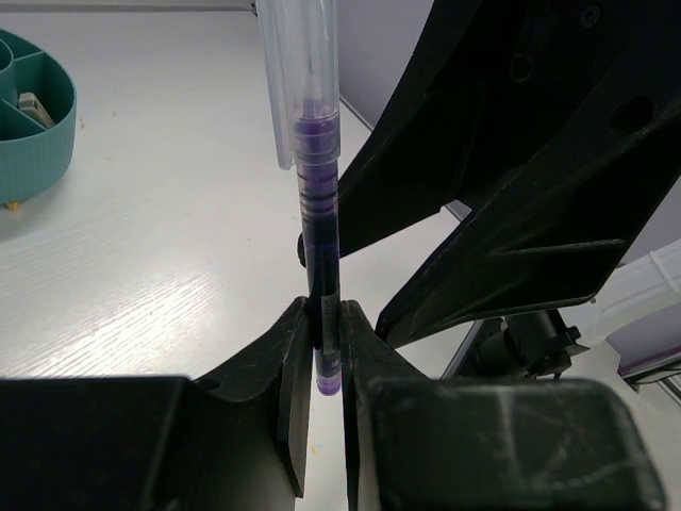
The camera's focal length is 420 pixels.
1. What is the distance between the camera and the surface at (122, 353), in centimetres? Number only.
35.8
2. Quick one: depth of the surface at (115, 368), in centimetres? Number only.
34.9
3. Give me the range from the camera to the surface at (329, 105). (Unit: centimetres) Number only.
8.3
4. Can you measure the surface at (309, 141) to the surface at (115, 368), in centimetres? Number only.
34.2
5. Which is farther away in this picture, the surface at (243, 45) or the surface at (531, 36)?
surface at (243, 45)
